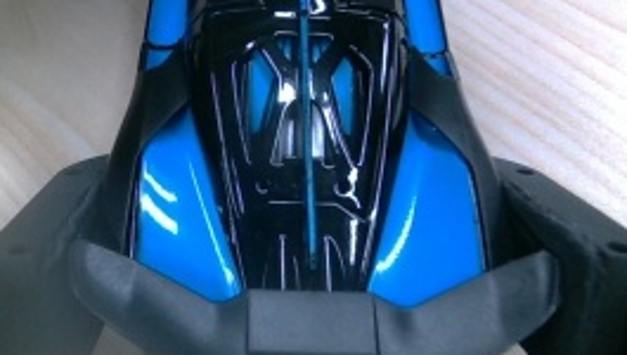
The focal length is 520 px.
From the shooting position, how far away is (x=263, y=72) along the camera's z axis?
0.08 meters

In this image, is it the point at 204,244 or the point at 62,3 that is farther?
the point at 62,3

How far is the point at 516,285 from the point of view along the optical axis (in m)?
0.07

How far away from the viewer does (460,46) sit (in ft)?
0.46

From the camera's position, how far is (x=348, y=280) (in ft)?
0.22

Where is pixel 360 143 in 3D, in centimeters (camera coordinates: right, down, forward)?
(0.7, -0.5, 7.6)

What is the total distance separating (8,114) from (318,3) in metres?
0.08

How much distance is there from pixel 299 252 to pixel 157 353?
22 mm

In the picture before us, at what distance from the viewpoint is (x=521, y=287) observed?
69mm

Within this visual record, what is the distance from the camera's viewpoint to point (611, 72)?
0.457ft

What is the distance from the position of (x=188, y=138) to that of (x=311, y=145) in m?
0.02

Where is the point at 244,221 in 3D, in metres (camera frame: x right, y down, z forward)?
(-0.009, 0.006, 0.070)

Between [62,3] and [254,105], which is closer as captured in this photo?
[254,105]

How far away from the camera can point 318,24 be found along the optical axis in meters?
0.08

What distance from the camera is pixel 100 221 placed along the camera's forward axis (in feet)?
0.23

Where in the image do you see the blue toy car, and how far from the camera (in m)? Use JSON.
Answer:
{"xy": [304, 76], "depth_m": 0.077}

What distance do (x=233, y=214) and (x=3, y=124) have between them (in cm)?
7.7

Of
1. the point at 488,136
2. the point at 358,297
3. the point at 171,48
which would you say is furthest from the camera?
the point at 488,136
